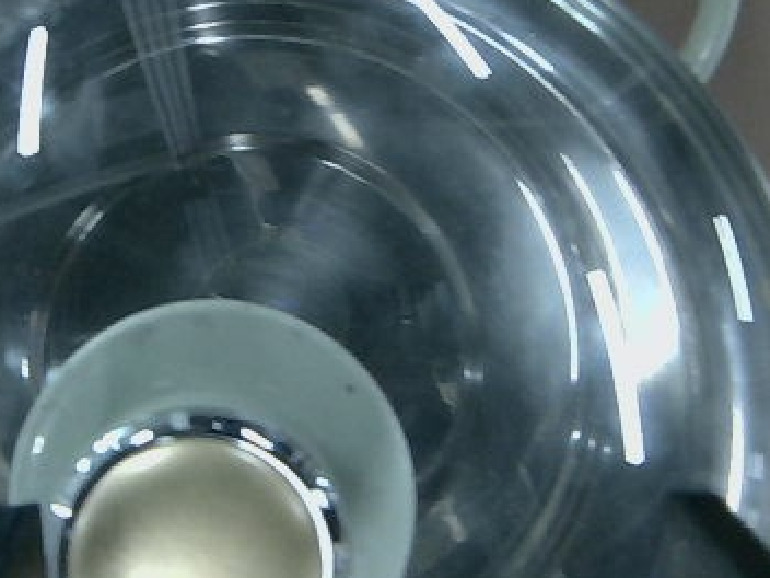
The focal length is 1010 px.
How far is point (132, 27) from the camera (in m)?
0.240
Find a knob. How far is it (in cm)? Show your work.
Position in the image: (200, 550)
Endpoints: (64, 557), (331, 557)
Apparent size = 331 − 64 = 267 px
Actual size ≈ 3.9 cm
Distance from the camera = focal length × actual size ÷ apparent size = 1010 × 3.9 ÷ 267 = 14.8 cm
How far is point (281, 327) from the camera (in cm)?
17.4
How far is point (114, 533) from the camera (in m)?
0.149
